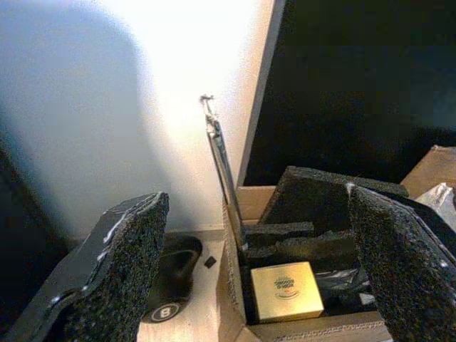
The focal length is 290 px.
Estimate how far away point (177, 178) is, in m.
0.66
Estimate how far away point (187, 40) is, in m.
0.43
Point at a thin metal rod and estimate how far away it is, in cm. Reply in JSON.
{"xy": [220, 156], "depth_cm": 38.1}
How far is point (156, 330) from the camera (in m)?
0.69
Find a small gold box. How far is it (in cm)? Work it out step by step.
Location: (286, 291)
Edges: (254, 297), (318, 287)
Size in pixels = sqrt((318 - 254)**2 + (297 - 287)**2) = 65 px
Real size ~ 9.5 cm
Depth = focal length * real size / size in pixels = 290 * 9.5 / 65 = 42.4 cm
